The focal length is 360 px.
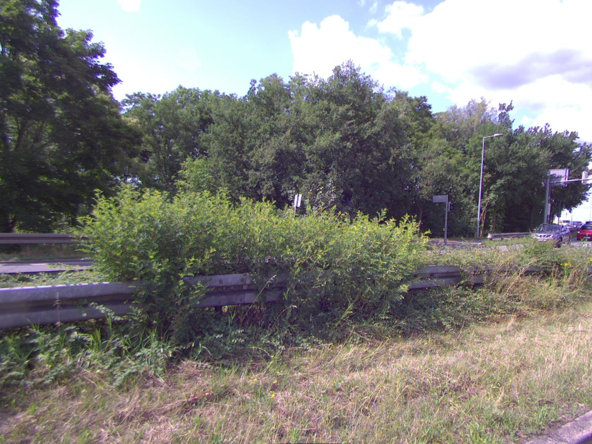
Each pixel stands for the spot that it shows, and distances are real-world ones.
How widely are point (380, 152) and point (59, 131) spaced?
17585 millimetres

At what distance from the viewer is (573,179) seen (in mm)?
39121

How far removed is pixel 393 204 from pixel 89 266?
29.1 metres

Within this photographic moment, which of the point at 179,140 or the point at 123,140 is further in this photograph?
the point at 179,140

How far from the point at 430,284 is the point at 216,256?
3.07 meters

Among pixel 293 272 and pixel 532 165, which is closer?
pixel 293 272

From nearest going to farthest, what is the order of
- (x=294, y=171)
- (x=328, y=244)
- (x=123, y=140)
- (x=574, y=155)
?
(x=328, y=244), (x=123, y=140), (x=294, y=171), (x=574, y=155)

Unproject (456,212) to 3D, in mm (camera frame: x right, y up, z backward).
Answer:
(14122, 807, -31370)

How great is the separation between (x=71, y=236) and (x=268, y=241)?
1.76m

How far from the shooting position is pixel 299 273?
3.89 m

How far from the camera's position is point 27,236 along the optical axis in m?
11.9

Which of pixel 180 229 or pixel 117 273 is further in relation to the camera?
pixel 180 229

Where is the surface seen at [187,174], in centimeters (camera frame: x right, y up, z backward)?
(-809, 343, -2764)

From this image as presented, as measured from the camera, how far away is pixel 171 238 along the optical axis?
338 cm

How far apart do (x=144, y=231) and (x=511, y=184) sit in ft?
120

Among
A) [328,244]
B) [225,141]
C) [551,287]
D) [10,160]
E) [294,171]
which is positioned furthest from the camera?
[225,141]

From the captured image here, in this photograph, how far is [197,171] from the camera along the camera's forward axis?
2877 cm

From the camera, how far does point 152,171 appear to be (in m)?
36.1

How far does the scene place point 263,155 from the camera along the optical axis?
68.6ft

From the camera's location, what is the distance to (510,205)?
40961 mm

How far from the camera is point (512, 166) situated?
30752 mm

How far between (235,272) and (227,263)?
125mm

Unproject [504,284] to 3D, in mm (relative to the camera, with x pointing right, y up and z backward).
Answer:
(2966, -860, -5049)
